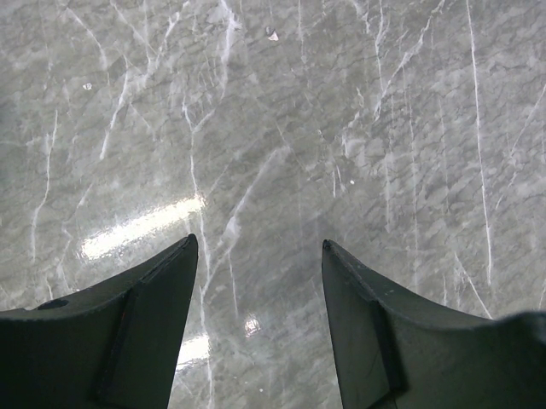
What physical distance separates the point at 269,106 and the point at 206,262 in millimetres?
156

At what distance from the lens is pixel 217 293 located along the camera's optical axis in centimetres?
29.8

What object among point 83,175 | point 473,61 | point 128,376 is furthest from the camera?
point 473,61

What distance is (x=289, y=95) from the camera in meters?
0.318

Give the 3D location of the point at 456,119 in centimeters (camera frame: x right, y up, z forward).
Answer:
(18.9, 8.9, 33.9)

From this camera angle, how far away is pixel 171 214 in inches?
11.72

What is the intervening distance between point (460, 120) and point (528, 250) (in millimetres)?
152

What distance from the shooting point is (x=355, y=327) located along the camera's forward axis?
9.3 cm

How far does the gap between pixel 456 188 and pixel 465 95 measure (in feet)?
0.322

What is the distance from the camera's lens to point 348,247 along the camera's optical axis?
316 millimetres

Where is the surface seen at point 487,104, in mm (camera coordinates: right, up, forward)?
(225, 107, 345)

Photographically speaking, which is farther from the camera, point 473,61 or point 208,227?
point 473,61

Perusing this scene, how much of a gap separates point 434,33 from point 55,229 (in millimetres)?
411

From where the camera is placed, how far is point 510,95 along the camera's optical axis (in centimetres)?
34.9

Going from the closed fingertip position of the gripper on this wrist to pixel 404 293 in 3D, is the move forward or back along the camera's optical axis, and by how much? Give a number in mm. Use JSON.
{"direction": "back", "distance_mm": 62}

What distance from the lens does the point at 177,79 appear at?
0.306 m

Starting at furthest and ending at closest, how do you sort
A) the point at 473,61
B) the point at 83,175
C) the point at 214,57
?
the point at 473,61, the point at 214,57, the point at 83,175

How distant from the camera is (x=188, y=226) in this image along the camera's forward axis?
0.299 meters

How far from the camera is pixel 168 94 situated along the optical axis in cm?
30.4

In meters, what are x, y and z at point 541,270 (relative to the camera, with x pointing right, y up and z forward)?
(0.278, -0.066, 0.340)

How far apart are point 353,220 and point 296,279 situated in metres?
0.078

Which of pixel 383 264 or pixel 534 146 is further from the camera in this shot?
pixel 534 146

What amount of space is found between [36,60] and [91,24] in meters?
0.058

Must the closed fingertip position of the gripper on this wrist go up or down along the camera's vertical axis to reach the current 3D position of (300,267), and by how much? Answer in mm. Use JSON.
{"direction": "down", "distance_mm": 39}

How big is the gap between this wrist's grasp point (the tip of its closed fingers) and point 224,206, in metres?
0.160

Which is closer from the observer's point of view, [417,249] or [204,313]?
[204,313]

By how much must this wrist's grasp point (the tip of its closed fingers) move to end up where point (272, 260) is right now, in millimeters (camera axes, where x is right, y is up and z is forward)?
(7, -31, 157)
